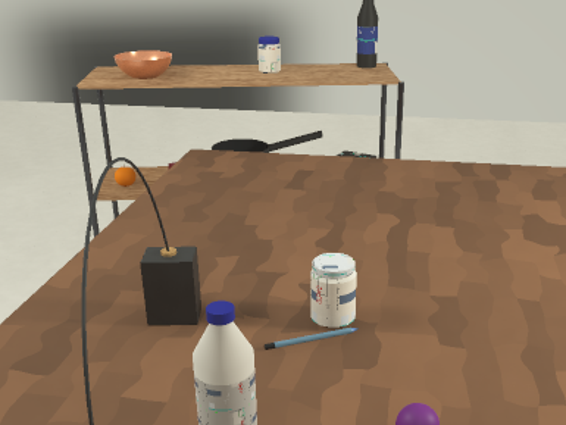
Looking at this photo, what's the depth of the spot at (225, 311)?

75 cm

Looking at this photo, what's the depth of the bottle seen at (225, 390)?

76 cm

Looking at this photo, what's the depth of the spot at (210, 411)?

77 cm

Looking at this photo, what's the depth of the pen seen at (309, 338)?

103 cm

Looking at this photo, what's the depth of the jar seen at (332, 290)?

104 cm

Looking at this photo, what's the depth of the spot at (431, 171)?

174 cm

